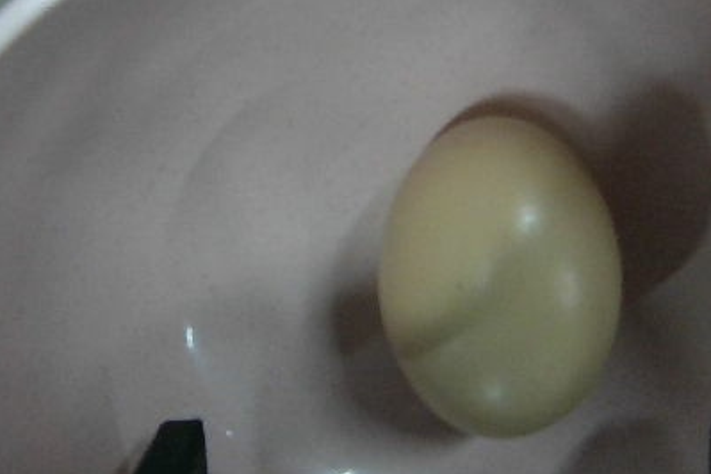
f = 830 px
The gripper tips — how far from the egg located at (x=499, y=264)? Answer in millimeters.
44 mm

